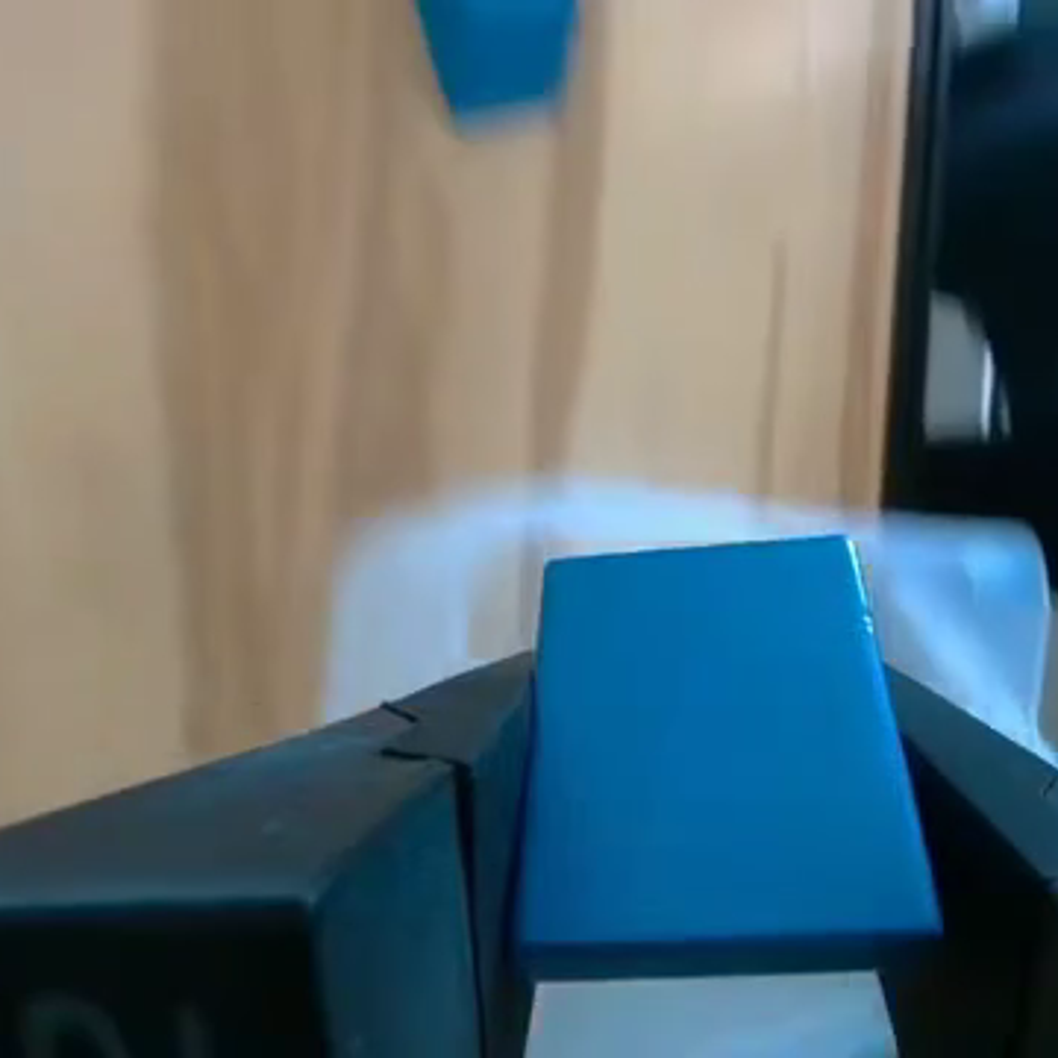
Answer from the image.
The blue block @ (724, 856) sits 7.1 centimeters from the camera.
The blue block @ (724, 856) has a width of 3.0 centimeters.
